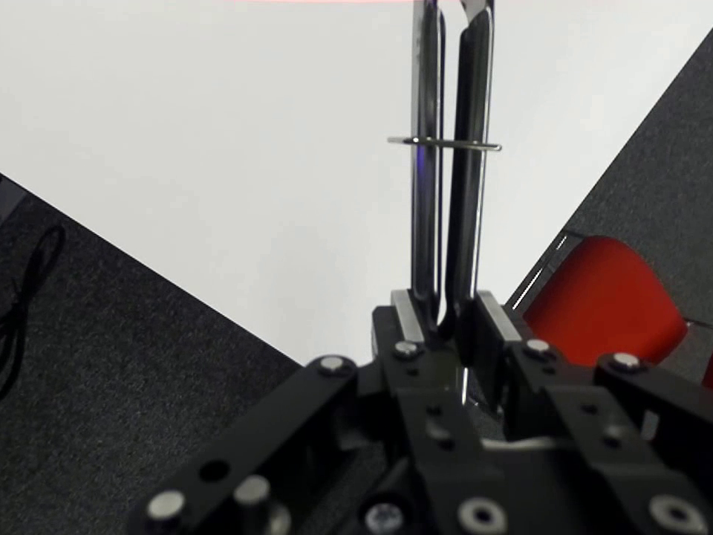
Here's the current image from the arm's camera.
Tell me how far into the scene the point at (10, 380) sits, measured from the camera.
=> Approximately 704 millimetres.
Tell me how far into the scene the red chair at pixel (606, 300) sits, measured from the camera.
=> Approximately 1091 millimetres.
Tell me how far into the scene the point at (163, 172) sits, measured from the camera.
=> Approximately 381 millimetres.
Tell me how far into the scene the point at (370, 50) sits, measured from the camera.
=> Approximately 421 millimetres.
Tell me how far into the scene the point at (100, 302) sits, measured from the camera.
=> Approximately 1072 millimetres.
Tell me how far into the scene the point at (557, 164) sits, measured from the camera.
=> Approximately 532 millimetres.
